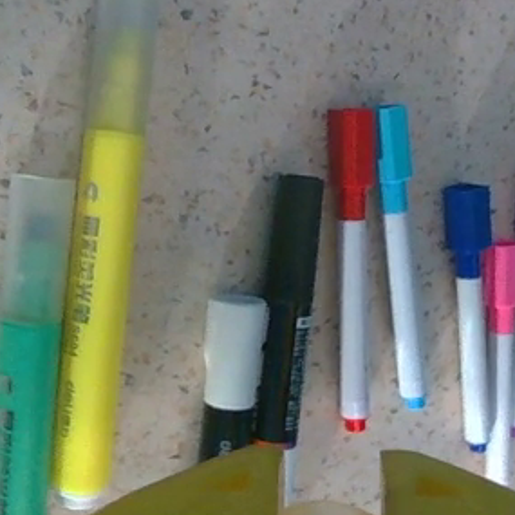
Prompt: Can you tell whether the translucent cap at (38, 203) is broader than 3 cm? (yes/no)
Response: No.

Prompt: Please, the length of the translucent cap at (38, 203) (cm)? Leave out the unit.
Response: 3

